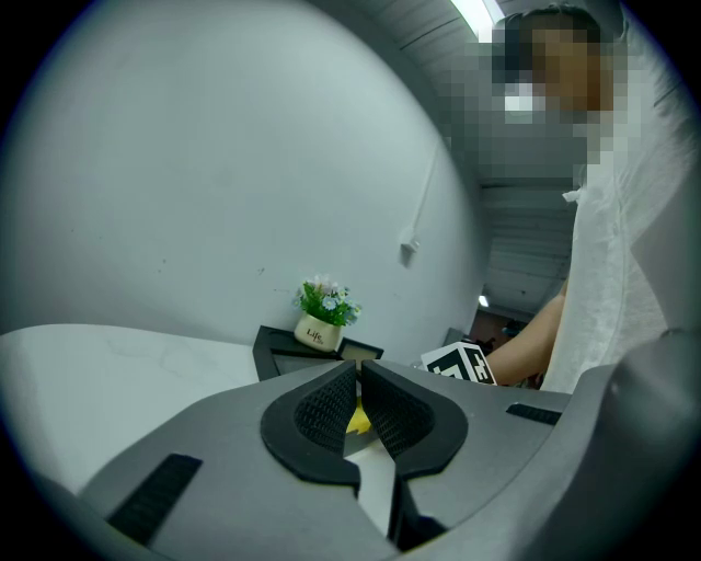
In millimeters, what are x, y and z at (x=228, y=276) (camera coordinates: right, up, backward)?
(-322, 8, -358)

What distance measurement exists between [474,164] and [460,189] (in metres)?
0.598

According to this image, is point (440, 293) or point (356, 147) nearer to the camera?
point (356, 147)

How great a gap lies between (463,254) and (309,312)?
4.565ft

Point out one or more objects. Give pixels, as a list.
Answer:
- ceiling strip lamp (478, 13)

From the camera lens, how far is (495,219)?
1761 mm

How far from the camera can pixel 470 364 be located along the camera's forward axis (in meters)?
0.156

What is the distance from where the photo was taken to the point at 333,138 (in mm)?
448

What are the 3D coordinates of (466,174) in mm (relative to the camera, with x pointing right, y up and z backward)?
(953, 912, -1141)

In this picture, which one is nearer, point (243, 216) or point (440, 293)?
point (243, 216)

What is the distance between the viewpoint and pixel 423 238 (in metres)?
0.840

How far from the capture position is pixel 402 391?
6.8cm

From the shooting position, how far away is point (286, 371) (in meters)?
0.282

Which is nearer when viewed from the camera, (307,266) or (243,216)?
(243,216)

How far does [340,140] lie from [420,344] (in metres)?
1.195

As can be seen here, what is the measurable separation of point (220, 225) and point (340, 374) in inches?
17.28

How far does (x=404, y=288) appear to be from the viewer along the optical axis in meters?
0.813

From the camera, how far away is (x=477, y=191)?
53.54 inches
